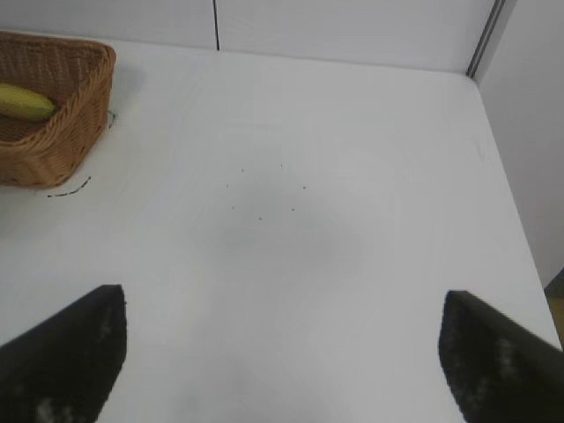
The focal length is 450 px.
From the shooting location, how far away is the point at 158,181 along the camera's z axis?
51.2cm

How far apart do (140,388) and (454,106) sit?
513 millimetres

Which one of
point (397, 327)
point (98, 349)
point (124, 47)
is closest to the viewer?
point (98, 349)

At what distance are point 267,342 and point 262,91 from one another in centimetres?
37.4

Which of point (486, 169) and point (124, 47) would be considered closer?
point (486, 169)

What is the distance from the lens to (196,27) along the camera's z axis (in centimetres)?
69.2

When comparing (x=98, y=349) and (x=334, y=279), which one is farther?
(x=334, y=279)

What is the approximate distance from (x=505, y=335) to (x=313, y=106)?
1.781ft

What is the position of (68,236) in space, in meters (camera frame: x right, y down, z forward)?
(-0.216, 0.035, 0.455)

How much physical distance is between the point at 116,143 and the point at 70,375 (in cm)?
50.2

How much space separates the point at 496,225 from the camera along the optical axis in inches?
18.75

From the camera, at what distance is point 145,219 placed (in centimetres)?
47.2

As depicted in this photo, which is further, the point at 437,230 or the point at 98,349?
the point at 437,230

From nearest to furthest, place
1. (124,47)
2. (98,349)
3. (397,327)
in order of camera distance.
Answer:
(98,349), (397,327), (124,47)

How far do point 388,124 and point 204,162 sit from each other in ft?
0.794

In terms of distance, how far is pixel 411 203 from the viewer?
495 millimetres

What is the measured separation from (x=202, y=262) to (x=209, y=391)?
12.5 centimetres

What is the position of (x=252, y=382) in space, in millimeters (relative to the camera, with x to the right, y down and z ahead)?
(-25, 142, 357)

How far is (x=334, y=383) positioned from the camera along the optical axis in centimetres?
35.7

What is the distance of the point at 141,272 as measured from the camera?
1.398 ft

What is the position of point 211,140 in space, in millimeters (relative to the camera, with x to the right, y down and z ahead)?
(-91, -76, 561)

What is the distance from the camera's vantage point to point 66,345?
9.1cm

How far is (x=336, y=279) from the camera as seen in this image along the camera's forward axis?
42.6 cm
